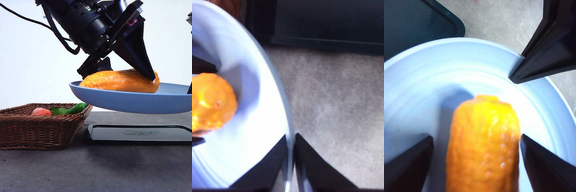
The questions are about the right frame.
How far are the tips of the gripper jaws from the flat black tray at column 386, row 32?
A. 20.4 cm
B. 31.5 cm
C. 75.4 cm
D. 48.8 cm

A. 20.4 cm

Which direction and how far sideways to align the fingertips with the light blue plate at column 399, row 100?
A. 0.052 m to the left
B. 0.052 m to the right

A. 0.052 m to the left

